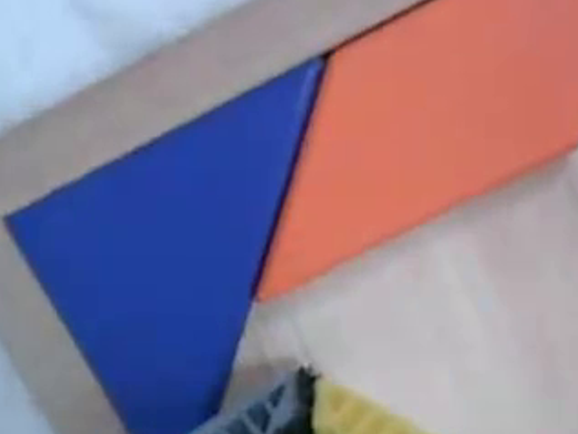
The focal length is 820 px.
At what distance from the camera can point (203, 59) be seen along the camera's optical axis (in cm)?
11.7

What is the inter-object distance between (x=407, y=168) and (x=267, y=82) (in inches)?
0.88

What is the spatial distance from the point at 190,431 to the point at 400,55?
0.203ft

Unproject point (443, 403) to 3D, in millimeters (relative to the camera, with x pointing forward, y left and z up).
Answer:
(123, -24, -29)

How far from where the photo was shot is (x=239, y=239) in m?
0.116

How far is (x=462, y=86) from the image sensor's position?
11.0 cm

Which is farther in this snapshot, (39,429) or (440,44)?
(39,429)

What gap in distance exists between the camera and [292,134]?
0.114m

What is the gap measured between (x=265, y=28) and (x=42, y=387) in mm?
62

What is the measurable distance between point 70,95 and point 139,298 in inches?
1.20

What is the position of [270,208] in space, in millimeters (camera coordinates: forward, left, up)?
(115, 3, 1)

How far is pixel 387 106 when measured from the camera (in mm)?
112

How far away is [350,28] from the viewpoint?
0.369ft

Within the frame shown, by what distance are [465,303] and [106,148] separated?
0.056 m

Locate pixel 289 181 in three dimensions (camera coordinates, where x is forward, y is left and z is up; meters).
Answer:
(0.115, 0.000, 0.005)

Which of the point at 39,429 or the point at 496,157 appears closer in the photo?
the point at 496,157

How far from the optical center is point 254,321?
4.90 inches

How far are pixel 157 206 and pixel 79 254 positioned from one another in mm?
13

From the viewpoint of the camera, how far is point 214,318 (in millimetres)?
118

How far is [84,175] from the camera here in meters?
0.119
